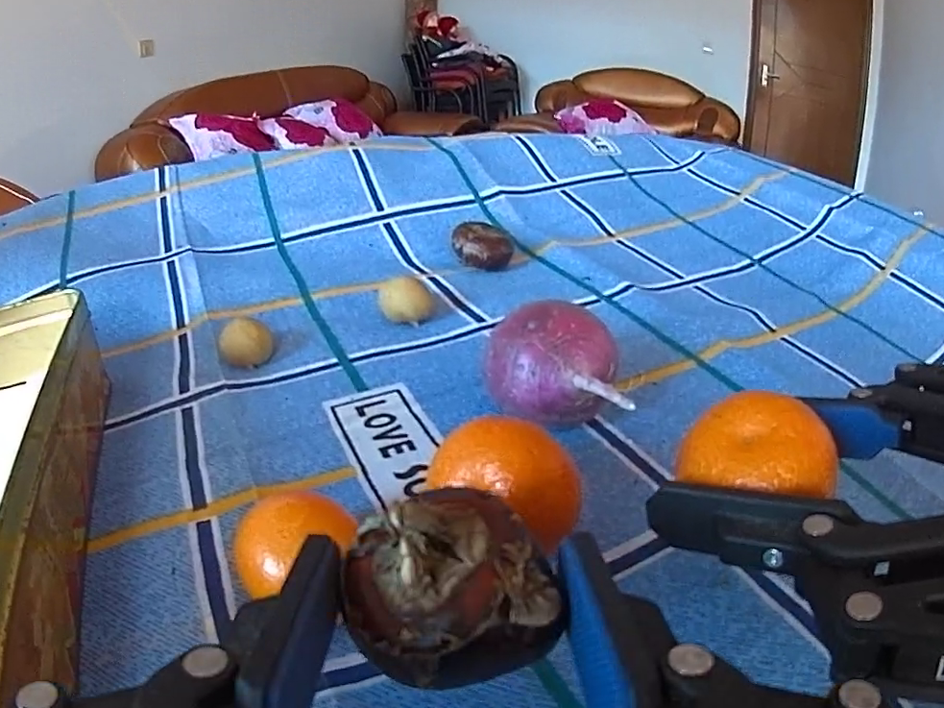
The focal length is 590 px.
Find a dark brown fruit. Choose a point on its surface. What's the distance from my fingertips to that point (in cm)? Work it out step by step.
Where the fingertips would meet: at (446, 553), depth: about 13.1 cm
Dark brown fruit: at (451, 599), depth: about 10.0 cm
Ahead = object depth - fingertip depth = 10.0 - 13.1 = -3.1 cm
Right of the fingertips: about 0.1 cm
Down from the fingertips: about 0.1 cm
Straight-line distance = sqrt(ahead^2 + right^2 + down^2) = sqrt((-3.1)^2 + 0.1^2 + 0.1^2) = 3.1 cm
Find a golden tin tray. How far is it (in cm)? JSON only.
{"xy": [19, 370], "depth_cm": 25.2}
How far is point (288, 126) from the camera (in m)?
2.469
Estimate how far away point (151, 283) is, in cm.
33.2
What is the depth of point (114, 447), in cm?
22.8
